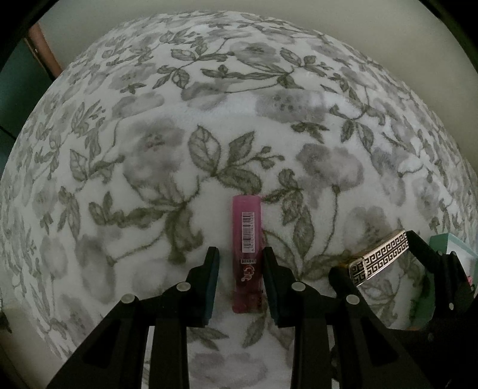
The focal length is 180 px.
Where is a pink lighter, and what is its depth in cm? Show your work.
Pixel: (246, 207)
Edges: (233, 254), (261, 254)
Size in pixels = 261 - 233 = 28 px
Physical size ≈ 1.8 cm
Distance from the camera = focal length * physical size / size in pixels = 180 * 1.8 / 28 = 11.6 cm
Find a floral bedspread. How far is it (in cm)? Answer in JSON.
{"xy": [178, 114], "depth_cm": 14.3}
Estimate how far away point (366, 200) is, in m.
0.14
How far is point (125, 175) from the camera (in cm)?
13.6
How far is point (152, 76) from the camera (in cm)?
16.7
